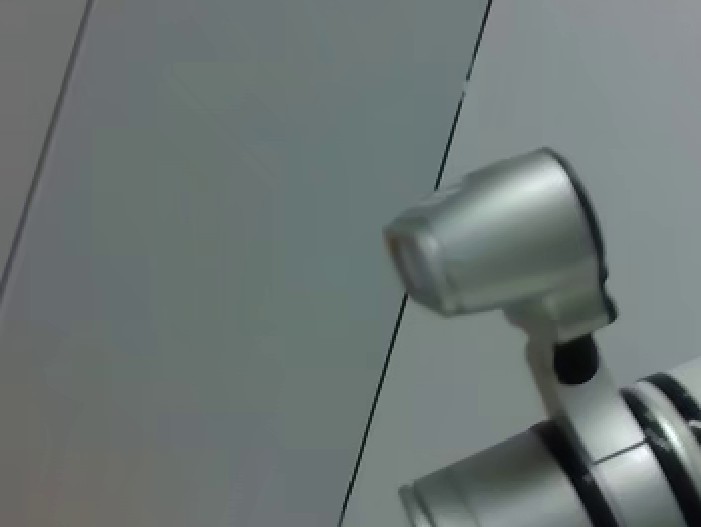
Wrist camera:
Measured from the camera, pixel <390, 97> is 76.3 centimetres away.
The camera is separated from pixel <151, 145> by 55.4 centimetres.
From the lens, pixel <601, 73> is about 82.8 centimetres away.
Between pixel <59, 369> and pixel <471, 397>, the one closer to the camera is pixel <59, 369>.
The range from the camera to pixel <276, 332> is 69.0 centimetres.
